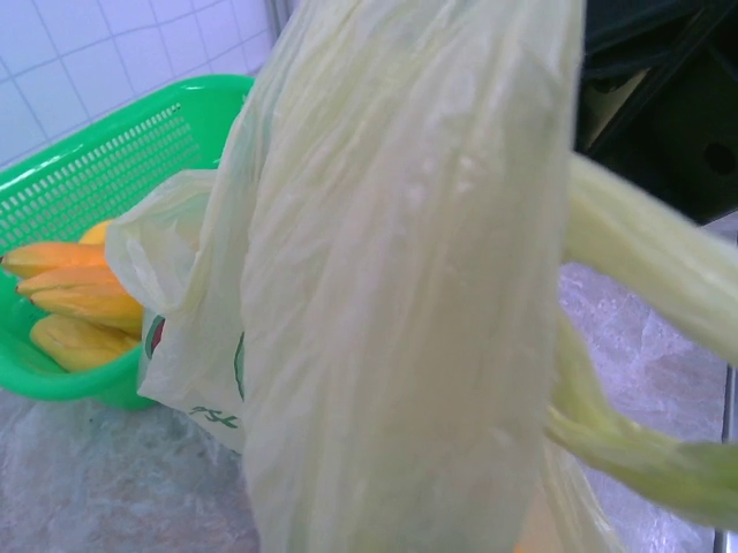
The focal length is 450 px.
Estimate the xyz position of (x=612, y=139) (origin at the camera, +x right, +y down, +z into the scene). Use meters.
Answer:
(0.053, -0.030, 0.097)

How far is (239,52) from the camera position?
0.77m

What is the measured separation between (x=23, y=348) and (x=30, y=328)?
0.08 metres

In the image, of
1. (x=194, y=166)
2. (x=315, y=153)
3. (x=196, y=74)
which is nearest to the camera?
(x=315, y=153)

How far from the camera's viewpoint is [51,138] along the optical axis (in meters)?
0.56

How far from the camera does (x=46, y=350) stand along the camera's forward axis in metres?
0.34

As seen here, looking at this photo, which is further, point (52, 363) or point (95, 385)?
point (52, 363)

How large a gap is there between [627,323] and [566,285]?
0.198ft

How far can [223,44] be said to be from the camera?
0.73 metres

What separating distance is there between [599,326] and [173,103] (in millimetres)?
492

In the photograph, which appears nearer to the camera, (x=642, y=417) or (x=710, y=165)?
(x=710, y=165)

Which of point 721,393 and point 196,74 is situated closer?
point 721,393

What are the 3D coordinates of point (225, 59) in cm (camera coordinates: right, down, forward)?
(-23.6, -36.4, 74.4)

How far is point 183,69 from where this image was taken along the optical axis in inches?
26.97

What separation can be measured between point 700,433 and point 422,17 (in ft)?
1.23

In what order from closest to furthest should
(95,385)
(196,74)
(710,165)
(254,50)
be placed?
(710,165)
(95,385)
(196,74)
(254,50)

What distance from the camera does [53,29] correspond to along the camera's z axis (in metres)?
0.52

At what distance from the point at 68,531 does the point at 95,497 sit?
0.89 inches

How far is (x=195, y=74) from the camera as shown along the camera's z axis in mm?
706

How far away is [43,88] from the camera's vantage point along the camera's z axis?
1.740ft

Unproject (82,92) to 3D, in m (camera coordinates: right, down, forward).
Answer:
(-0.364, -0.238, 0.570)

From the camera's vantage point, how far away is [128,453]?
12.81 inches
